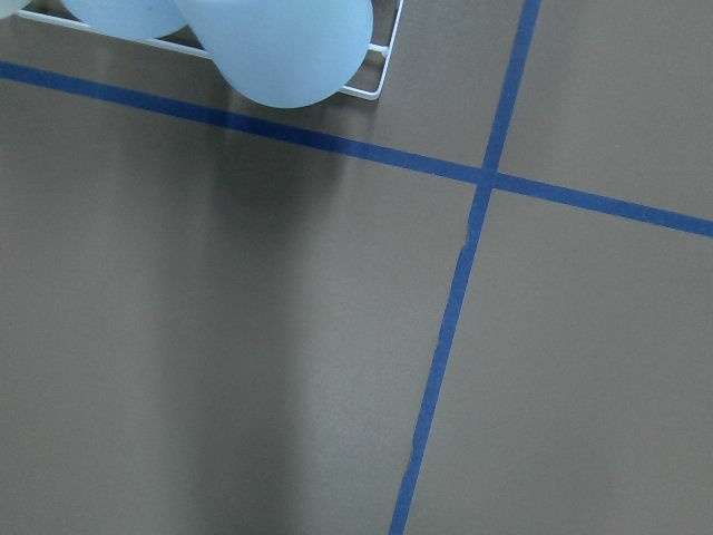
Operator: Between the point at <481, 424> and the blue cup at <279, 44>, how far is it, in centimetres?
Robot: about 26.8 centimetres
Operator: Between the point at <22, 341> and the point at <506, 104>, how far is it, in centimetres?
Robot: about 34.4 centimetres
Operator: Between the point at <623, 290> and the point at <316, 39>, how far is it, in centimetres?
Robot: about 25.2 centimetres
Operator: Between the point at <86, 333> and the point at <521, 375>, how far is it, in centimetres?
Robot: about 28.6 centimetres
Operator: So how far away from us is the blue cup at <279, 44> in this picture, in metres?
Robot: about 0.180 metres
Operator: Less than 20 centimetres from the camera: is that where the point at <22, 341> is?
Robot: no
